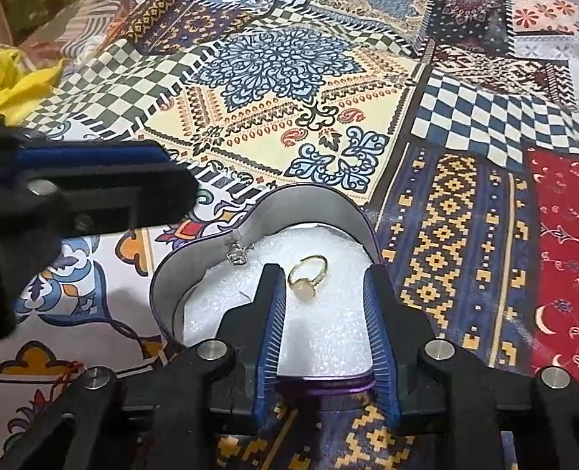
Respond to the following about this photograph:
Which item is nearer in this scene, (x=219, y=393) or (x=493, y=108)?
(x=219, y=393)

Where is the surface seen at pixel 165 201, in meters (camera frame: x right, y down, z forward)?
(-0.035, -0.009, 0.106)

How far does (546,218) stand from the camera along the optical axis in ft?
0.606

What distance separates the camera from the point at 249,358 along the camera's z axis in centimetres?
8.3

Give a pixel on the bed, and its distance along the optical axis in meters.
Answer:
(456, 232), 0.190 meters

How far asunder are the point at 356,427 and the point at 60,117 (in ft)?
1.275

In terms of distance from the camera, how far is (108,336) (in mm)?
180

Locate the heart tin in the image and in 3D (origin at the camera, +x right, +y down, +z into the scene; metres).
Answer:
(325, 207), at (0.017, -0.013, 0.182)

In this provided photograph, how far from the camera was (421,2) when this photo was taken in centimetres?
55.4

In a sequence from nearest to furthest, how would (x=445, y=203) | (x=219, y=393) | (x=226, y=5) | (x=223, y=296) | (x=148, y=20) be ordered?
(x=219, y=393)
(x=223, y=296)
(x=445, y=203)
(x=148, y=20)
(x=226, y=5)

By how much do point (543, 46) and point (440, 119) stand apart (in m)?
0.387

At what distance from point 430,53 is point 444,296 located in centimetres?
42.2

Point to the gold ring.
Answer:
(308,274)

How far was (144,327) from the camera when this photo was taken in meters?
0.185

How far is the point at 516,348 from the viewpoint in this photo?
0.145 meters

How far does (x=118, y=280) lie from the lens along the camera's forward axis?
0.661 ft

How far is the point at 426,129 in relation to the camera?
0.240 m

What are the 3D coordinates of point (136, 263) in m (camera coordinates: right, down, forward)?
(-0.088, 0.018, 0.209)

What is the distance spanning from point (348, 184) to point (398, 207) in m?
0.033

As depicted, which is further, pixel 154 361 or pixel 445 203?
pixel 445 203
